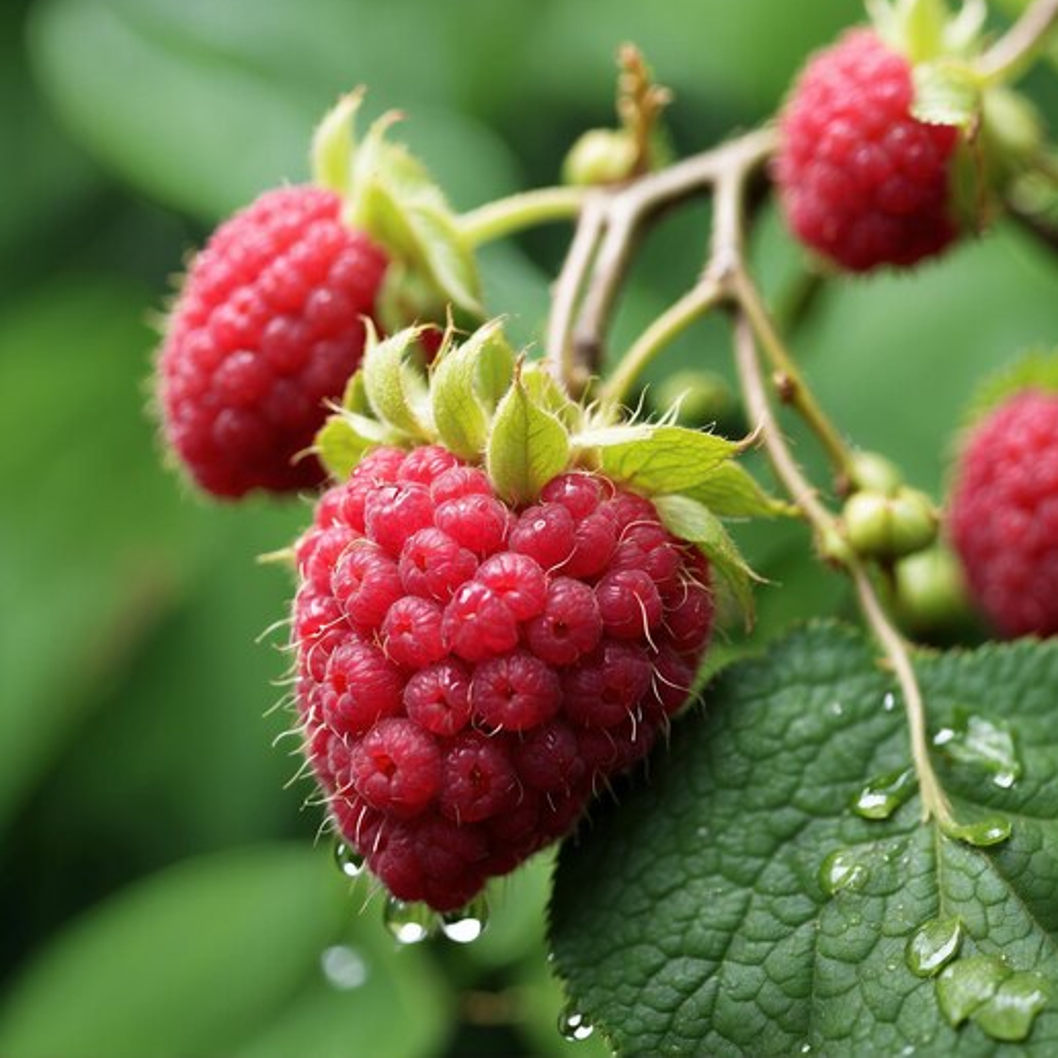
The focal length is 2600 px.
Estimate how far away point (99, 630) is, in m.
0.25
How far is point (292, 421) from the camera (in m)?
0.16
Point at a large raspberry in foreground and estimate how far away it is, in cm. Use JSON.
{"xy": [482, 661], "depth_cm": 13.4}
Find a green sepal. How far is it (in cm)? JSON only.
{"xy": [657, 456], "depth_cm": 14.1}
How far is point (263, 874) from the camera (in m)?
0.23
